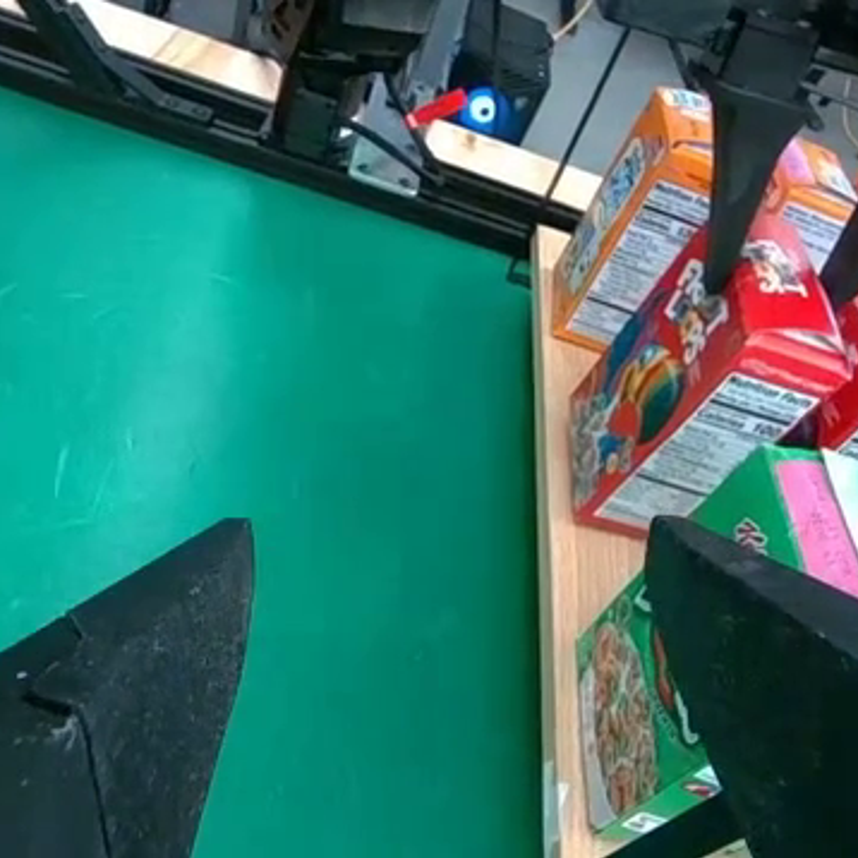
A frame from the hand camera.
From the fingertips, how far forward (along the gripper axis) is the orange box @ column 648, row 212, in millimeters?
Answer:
287mm from the fingertips.
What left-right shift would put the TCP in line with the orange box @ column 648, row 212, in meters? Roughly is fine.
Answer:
For the orange box @ column 648, row 212: 0.11m to the right.
